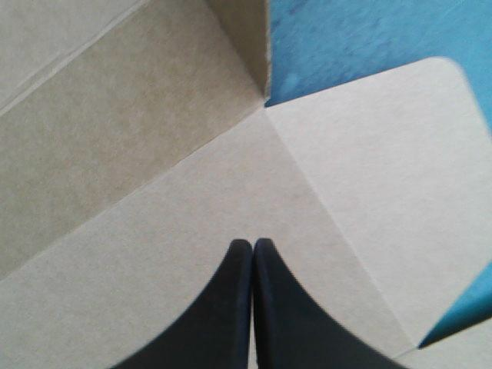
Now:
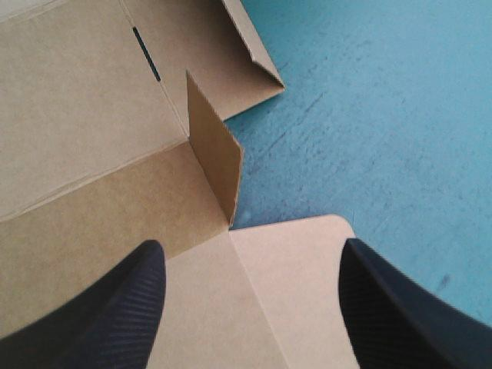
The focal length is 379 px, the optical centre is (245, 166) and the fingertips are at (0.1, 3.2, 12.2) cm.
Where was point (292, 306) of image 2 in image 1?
[369, 200]
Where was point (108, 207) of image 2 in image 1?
[95, 97]
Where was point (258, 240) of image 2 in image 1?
[312, 114]
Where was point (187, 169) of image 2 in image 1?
[192, 21]
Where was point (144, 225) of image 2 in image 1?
[146, 115]
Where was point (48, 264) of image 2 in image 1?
[36, 182]
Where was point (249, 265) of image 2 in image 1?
[300, 152]
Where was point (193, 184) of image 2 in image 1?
[204, 44]
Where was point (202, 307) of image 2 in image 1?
[242, 212]
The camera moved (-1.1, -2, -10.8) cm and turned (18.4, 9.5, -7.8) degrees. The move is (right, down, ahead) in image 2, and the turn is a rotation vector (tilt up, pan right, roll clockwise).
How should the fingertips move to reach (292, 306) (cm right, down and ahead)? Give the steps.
Same point in image 1: (369, 200)
Lens distortion: small
With the camera's turn undone = (369, 200) rotated by (-18.4, -9.5, 7.8) degrees = (296, 341)
Disparity in y = 341 − 306 = 35 px
Pixels from centre = 341 − 166 = 175 px
Depth = (focal length × move down − pixels from centre × move ahead) ÷ disparity = (379 × (-2) − 175 × (-10.8)) ÷ 35 = (-758 − (-1890)) ÷ 35 = 1132 ÷ 35 = 32.3 cm
Right of the camera = (x − centre x) × depth ÷ focal length = (292 − 245) × 32.3 ÷ 379 = 4.0 cm
Down from the camera = (y − centre y) × depth ÷ focal length = (306 − 166) × 32.3 ÷ 379 = 11.9 cm
Offset = (right, down, depth) − fingertips = (4.0, 11.9, 32.3) − (0.1, 3.2, 12.2) = (3.9, 8.7, 20.1) cm
Would closing now pinch that exact spot? no
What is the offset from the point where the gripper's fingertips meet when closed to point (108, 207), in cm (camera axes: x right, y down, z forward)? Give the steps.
Same point in image 1: (95, 97)
Lens distortion: small
With the camera's turn undone = (95, 97) rotated by (-18.4, -9.5, 7.8) degrees = (23, 193)
Disparity in x = 23 − 108 = -85 px
Pixels from centre = 23 − 245 = -222 px
Depth = (focal length × move right − pixels from centre × move ahead) ÷ disparity = (379 × (-1.1) − (-222) × (-10.8)) ÷ (-85) = (-416.9 − 2397.6) ÷ (-85) = -2814.5 ÷ (-85) = 33.1 cm
Right of the camera = (x − centre x) × depth ÷ focal length = (108 − 245) × 33.1 ÷ 379 = -12.0 cm
Down from the camera = (y − centre y) × depth ÷ focal length = (207 − 166) × 33.1 ÷ 379 = 3.6 cm
Offset = (right, down, depth) − fingertips = (-12.0, 3.6, 33.1) − (0.1, 3.2, 12.2) = (-12.1, 0.4, 20.9) cm
Would closing now pinch that exact spot? no
